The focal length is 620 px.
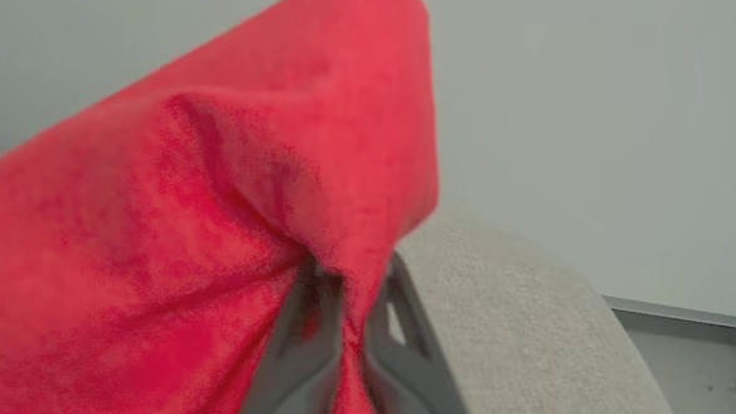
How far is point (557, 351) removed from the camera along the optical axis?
25.9 centimetres

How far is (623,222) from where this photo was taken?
674 millimetres

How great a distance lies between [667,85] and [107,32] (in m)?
0.478

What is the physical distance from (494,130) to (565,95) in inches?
2.70

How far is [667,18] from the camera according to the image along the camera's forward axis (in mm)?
512

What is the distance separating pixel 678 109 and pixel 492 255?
1.239 feet

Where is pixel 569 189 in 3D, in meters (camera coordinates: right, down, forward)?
(0.205, -0.018, 0.636)

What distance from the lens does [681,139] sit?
602 mm

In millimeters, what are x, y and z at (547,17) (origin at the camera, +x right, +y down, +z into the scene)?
(144, -153, 503)

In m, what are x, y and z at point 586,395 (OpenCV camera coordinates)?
(0.087, 0.075, 0.244)

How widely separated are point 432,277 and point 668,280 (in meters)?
0.600

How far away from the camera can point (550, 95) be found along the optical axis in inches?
21.90

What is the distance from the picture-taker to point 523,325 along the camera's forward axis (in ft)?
0.871

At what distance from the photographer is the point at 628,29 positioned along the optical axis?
51.7 centimetres

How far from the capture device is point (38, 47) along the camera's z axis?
480 millimetres

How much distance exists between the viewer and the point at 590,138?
59.2 cm

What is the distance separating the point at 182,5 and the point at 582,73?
33.8cm
